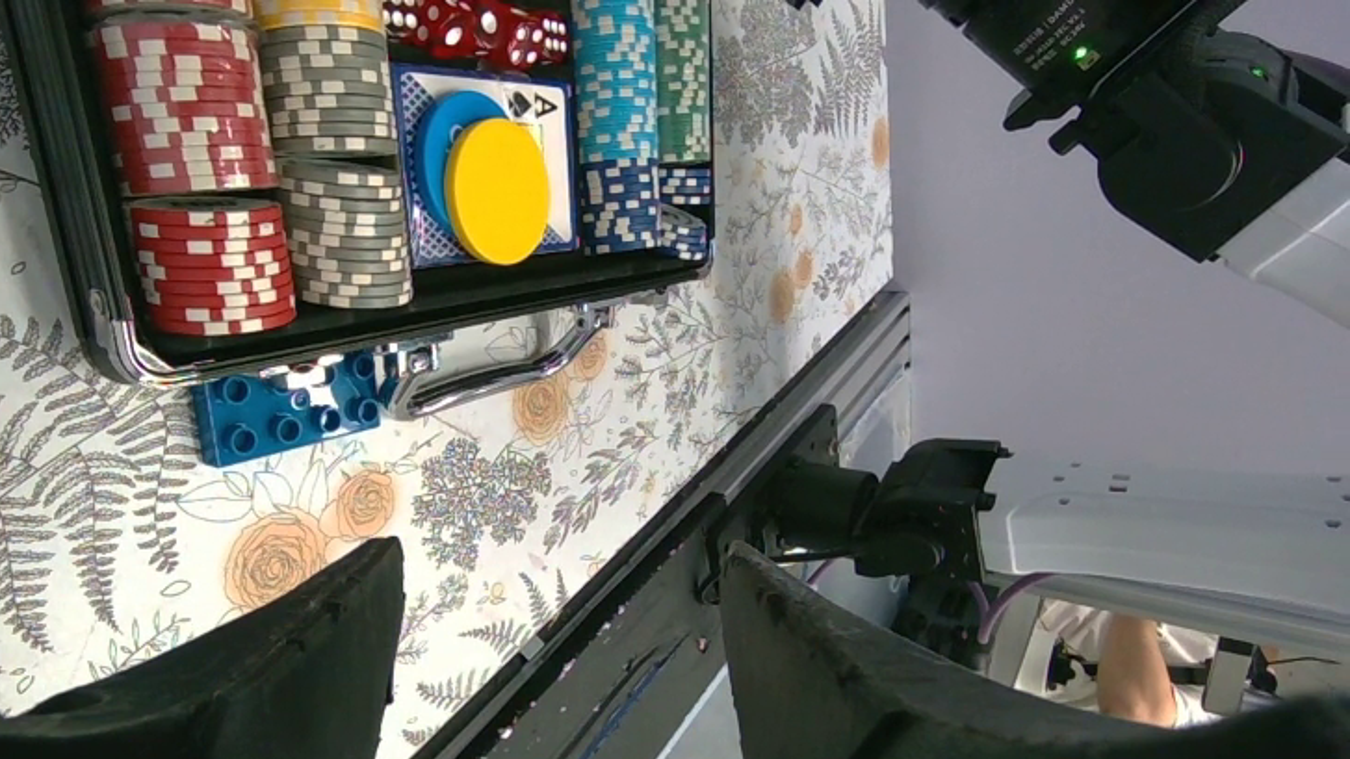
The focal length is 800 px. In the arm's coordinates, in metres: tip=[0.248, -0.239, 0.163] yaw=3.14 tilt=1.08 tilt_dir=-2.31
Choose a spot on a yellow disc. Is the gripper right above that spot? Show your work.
Yellow disc: pixel (500, 186)
Spot straight below the gripper: (169, 462)
Error right in the image ≈ 0.103 m
Error up in the image ≈ 0.089 m
Image right, in the arm's axes = (cos(yaw), sin(yaw)) = (cos(3.14), sin(3.14)) = (-1.000, 0.002)
Image up, in the arm's axes = (-sin(yaw), cos(yaw)) = (-0.002, -1.000)
Move = error right × image right + error up × image up = 0.103 × (-1.000, 0.002) + 0.089 × (-0.002, -1.000) = (-0.103, -0.089) m
Goal = tip + move = (0.248, -0.239) + (-0.103, -0.089) = (0.145, -0.328) m
Distance to move = √((-0.103)² + (-0.089)²) = 0.136 m
Lined up (within 0.02 m)? 0.136 ≥ 0.02, so no
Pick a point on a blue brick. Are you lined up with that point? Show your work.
Blue brick: pixel (259, 422)
Spot straight below the gripper: (169, 462)
Error right in the image ≈ 0.025 m
Error up in the image ≈ 0.011 m
Image right, in the arm's axes = (cos(yaw), sin(yaw)) = (cos(3.14), sin(3.14)) = (-1.000, 0.002)
Image up, in the arm's axes = (-sin(yaw), cos(yaw)) = (-0.002, -1.000)
Move = error right × image right + error up × image up = 0.025 × (-1.000, 0.002) + 0.011 × (-0.002, -1.000) = (-0.025, -0.011) m
Goal = tip + move = (0.248, -0.239) + (-0.025, -0.011) = (0.223, -0.250) m
Distance to move = √((-0.025)² + (-0.011)²) = 0.027 m
Lined up (within 0.02 m)? 0.027 ≥ 0.02, so no
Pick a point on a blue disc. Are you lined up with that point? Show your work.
Blue disc: pixel (467, 106)
Spot straight below the gripper: (169, 462)
Error right in the image ≈ 0.092 m
Error up in the image ≈ 0.115 m
Image right, in the arm's axes = (cos(yaw), sin(yaw)) = (cos(3.14), sin(3.14)) = (-1.000, 0.002)
Image up, in the arm's axes = (-sin(yaw), cos(yaw)) = (-0.002, -1.000)
Move = error right × image right + error up × image up = 0.092 × (-1.000, 0.002) + 0.115 × (-0.002, -1.000) = (-0.092, -0.115) m
Goal = tip + move = (0.248, -0.239) + (-0.092, -0.115) = (0.156, -0.354) m
Distance to move = √((-0.092)² + (-0.115)²) = 0.147 m
Lined up (within 0.02 m)? 0.147 ≥ 0.02, so no
